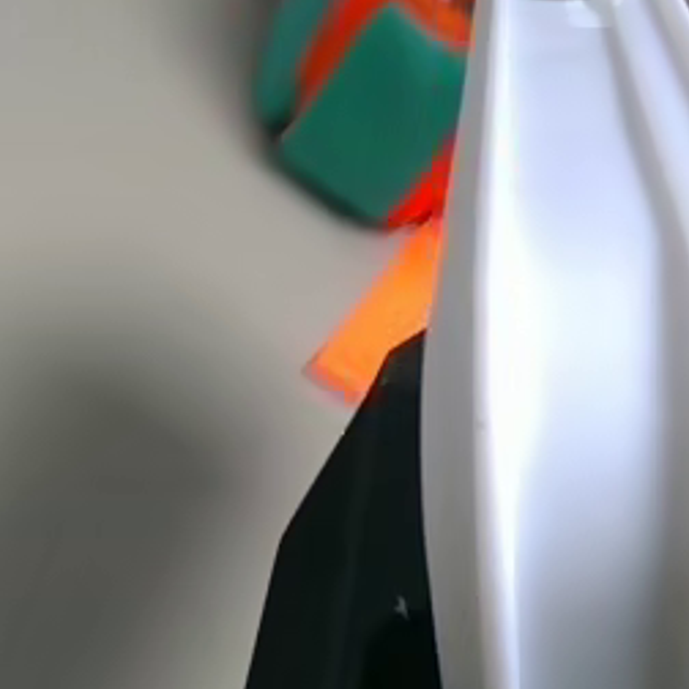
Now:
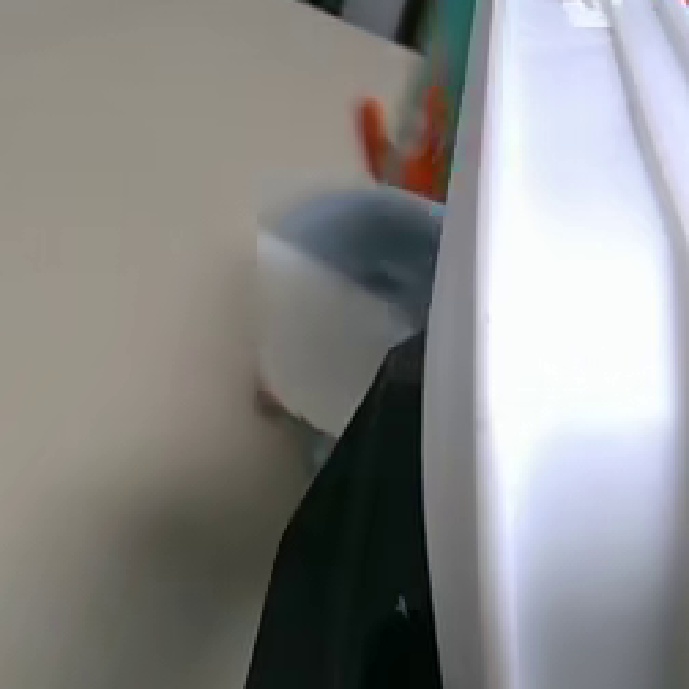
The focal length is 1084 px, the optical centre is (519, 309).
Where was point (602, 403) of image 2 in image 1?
moved
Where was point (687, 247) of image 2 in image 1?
moved
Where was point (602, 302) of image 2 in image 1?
moved
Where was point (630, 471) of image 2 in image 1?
moved
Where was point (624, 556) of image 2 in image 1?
moved
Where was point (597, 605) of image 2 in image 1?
moved
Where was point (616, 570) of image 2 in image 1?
moved
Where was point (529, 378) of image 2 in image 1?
moved
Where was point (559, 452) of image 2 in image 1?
moved
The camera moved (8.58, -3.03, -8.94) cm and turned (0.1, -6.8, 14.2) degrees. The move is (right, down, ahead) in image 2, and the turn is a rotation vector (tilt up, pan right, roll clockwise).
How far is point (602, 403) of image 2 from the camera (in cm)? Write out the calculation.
In image 1: it moved, so can't triangulate
Estimated depth ≈ 7.7 cm
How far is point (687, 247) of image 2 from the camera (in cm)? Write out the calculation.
In image 1: it moved, so can't triangulate
Estimated depth ≈ 8.5 cm
